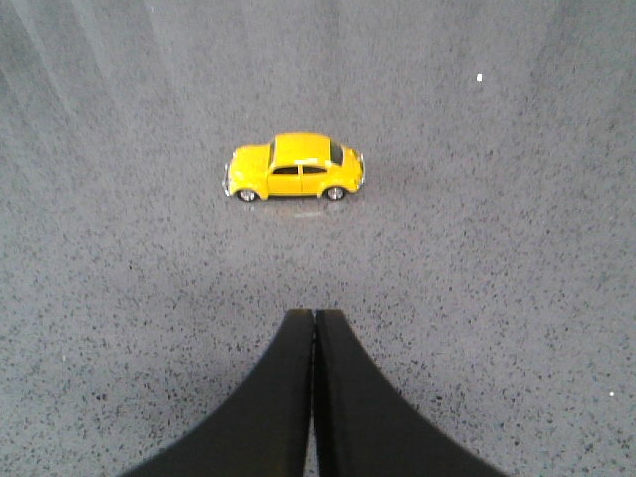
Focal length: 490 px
What is the depth value of the beetle at pixel <294, 166> in millimeters? Roughly is fine. Just the number. 361
What is the depth value of point <302, 437> in millimeters? Roughly is fine. Just the number. 69
What is the depth value of point <581, 391> in millimeters? Roughly is fine. Just the number. 289
What is the depth value of point <45, 314> in millimeters? Roughly is fine. Just the number. 333
What is the depth value of point <414, 180> in millimeters? Roughly is fine. Just the number. 393
What is the depth value of point <621, 374> in millimeters? Roughly is fine. Just the number. 294
Range to point <546, 223> in millimeters? Roughly is fine. Just the number. 362
I'm checking: point <598, 402> further than 500 millimeters from the camera? Yes or no? no
